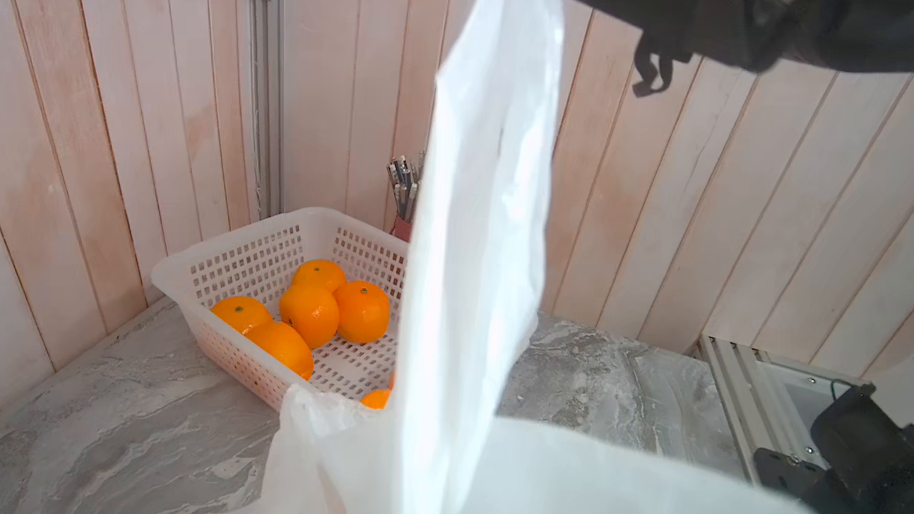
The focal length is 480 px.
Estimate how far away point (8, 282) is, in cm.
45.3
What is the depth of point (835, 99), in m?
0.55
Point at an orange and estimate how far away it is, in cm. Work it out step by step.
Position in the image: (363, 302)
Endpoints: (361, 282), (361, 342)
Size in pixels = 342 - 282 = 60 px
Real size ≈ 6.8 cm
Depth = focal length × real size / size in pixels = 480 × 6.8 / 60 = 54.4 cm
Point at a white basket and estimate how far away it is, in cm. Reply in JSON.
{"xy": [245, 260], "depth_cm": 56.7}
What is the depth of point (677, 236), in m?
0.66
